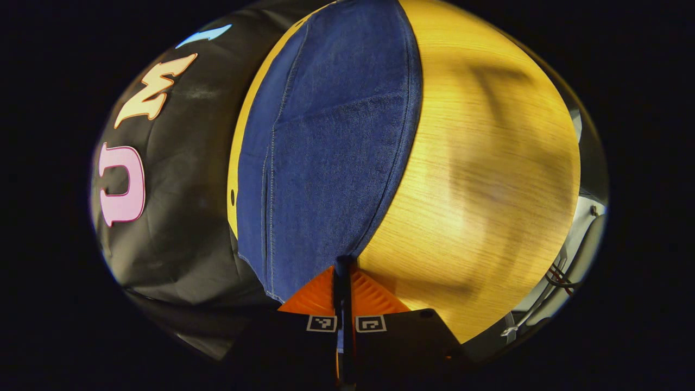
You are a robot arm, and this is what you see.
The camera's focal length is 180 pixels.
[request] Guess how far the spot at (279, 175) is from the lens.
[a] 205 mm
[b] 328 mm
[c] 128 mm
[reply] [a]
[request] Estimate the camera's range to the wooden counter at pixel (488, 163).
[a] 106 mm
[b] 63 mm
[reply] [b]
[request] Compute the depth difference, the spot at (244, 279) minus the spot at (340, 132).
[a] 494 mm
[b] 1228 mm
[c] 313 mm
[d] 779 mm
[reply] [a]
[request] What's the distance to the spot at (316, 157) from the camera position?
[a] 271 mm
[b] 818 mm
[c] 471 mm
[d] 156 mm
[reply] [d]
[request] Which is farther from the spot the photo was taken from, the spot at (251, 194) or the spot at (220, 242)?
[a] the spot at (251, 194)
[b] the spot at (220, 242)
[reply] [b]
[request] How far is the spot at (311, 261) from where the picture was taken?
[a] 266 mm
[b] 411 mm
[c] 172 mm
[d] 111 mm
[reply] [c]
